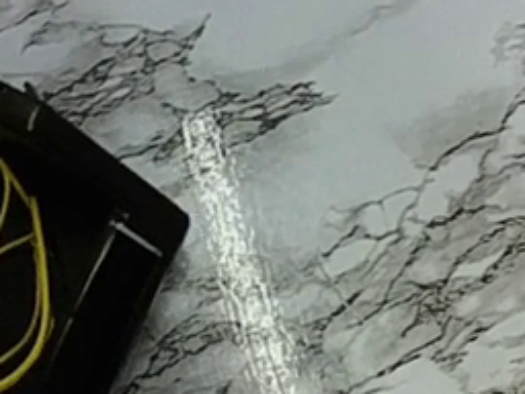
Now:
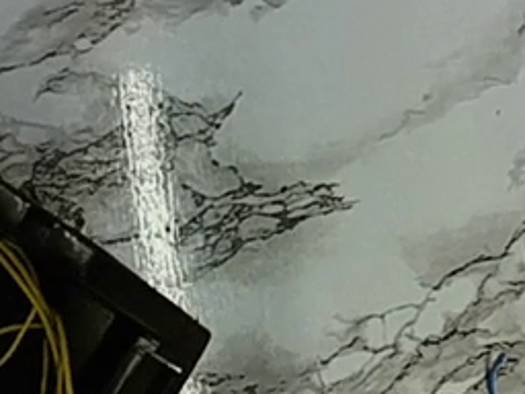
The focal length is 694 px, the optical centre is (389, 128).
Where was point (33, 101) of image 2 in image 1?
[20, 55]
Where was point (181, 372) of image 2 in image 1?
[162, 256]
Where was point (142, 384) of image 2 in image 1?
[124, 272]
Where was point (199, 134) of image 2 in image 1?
[174, 56]
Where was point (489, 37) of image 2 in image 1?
out of view
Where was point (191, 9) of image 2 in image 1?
out of view
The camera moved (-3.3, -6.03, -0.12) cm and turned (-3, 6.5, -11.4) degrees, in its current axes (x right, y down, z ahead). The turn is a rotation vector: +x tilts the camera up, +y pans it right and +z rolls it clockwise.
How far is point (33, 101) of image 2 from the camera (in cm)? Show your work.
Match in image 1: (20, 55)
Lens distortion: too large to triangulate
Estimated depth ~ 21.9 cm
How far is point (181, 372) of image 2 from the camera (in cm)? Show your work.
Match in image 1: (162, 256)
Lens distortion: too large to triangulate
Estimated depth ~ 18.8 cm
